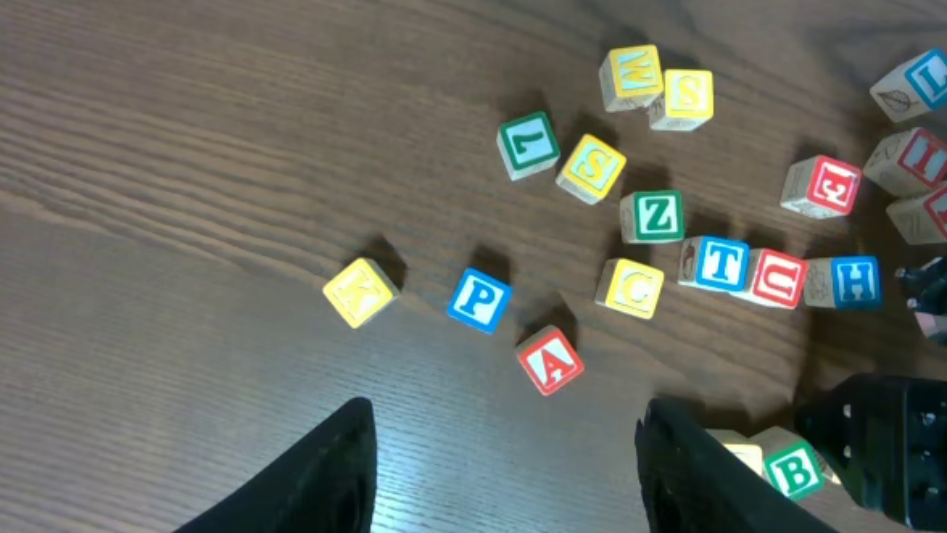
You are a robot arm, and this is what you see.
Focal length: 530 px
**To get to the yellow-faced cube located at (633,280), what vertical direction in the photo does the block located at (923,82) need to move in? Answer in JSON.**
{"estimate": "down"}

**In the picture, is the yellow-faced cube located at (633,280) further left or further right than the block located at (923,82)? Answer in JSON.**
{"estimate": "left"}

